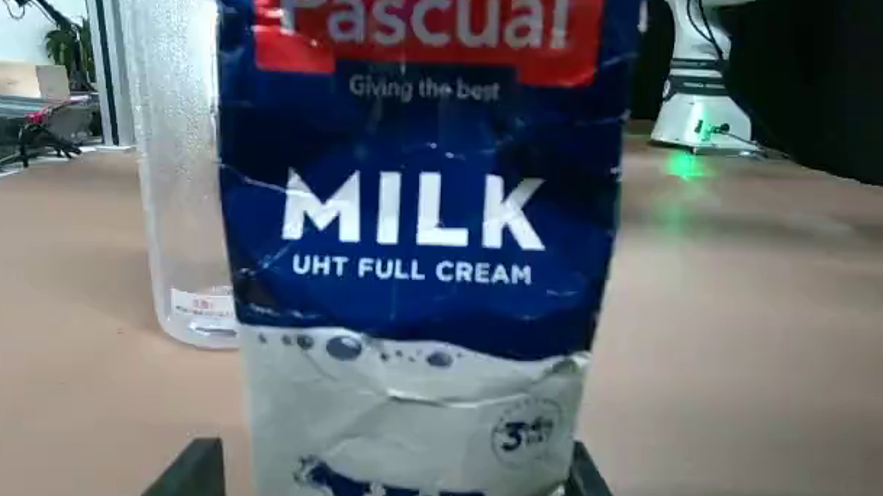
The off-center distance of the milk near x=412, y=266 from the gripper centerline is 0.3 in right.
